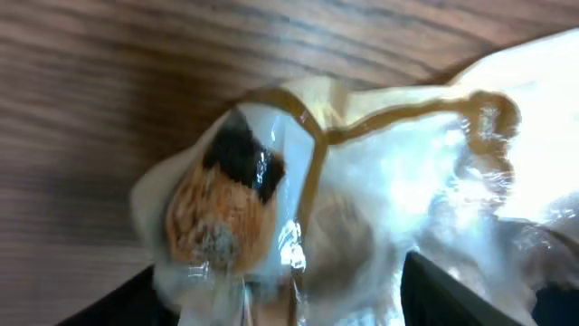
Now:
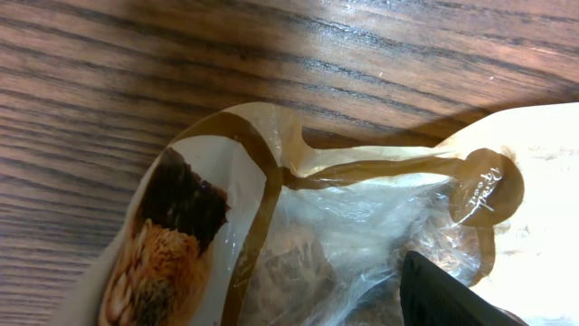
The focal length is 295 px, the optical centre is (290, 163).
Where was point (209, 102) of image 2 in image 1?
[184, 50]
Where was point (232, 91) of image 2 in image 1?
[205, 40]
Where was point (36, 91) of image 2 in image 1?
[16, 36]
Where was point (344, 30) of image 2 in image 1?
out of view
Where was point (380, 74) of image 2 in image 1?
[334, 26]
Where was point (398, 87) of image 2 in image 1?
[350, 38]
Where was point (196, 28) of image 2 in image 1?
out of view
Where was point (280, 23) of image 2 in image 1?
out of view
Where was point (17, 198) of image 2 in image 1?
out of view
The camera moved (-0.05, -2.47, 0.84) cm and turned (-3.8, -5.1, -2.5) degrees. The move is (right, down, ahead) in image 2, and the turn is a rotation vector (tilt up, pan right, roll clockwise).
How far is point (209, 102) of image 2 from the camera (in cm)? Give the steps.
Match in image 1: (184, 50)
Lens distortion: small
With the camera's turn undone = (184, 50) rotated by (3.8, 5.1, 2.5) degrees = (216, 26)
Parallax in y = 26 − 102 = -76 px
Pixels from centre = 26 − 163 = -137 px
Depth = (focal length × move down − pixels from centre × move ahead) / parallax = (295 × (-2.47) − (-137) × 0.84) / (-76) = (-728.65 − (-115.08)) / (-76) = -613.57 / (-76) = 8.1 cm
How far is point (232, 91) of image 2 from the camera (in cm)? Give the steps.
Match in image 1: (205, 40)
Lens distortion: small
With the camera's turn undone = (205, 40) rotated by (3.8, 5.1, 2.5) degrees = (237, 16)
Parallax in y = 16 − 91 = -75 px
Pixels from centre = 16 − 163 = -147 px
Depth = (focal length × move down − pixels from centre × move ahead) / parallax = (295 × (-2.47) − (-147) × 0.84) / (-75) = (-728.65 − (-123.48)) / (-75) = -605.17 / (-75) = 8.1 cm
